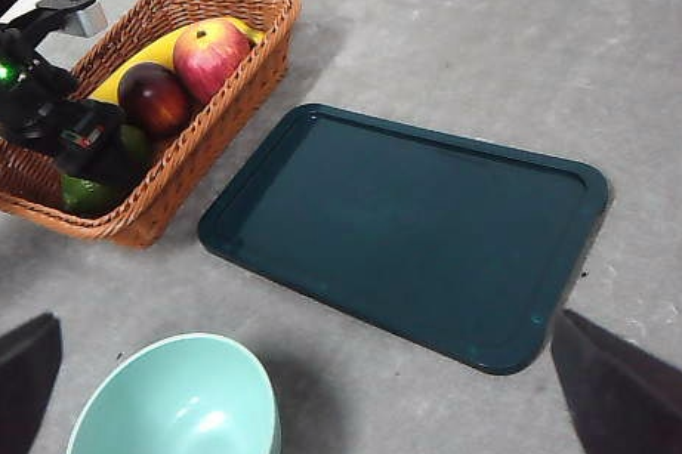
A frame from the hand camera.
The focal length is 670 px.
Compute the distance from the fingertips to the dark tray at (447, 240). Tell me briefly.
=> I'd put it at 0.34 m.
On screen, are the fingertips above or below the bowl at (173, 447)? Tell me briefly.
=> In the picture, the fingertips are above the bowl at (173, 447).
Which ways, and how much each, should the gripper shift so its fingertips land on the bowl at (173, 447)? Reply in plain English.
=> To get to the bowl at (173, 447): 0.08 m to the left, 0.23 m down and 0.21 m forward.
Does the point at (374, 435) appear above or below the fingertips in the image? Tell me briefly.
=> The point at (374, 435) appears below the fingertips in the image.
